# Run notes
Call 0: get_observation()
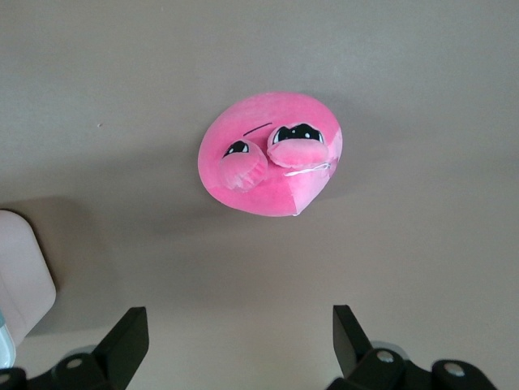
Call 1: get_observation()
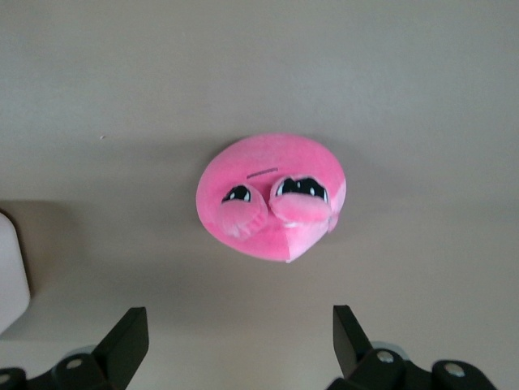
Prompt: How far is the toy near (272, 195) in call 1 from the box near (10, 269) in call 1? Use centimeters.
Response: Approximately 44.2 centimetres

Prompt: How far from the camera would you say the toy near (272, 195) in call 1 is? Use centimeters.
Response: Approximately 29.4 centimetres

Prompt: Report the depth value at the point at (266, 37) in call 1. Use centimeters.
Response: Approximately 41.0 centimetres

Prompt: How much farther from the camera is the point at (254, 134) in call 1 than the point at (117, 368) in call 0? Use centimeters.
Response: 32.2 centimetres

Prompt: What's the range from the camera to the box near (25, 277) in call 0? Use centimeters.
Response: Approximately 46.9 centimetres

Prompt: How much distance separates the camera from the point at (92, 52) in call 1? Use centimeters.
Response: Approximately 42.7 centimetres

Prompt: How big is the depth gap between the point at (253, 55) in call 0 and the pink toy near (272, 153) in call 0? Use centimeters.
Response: Approximately 13.6 centimetres

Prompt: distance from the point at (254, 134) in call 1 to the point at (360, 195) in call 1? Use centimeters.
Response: Approximately 17.8 centimetres

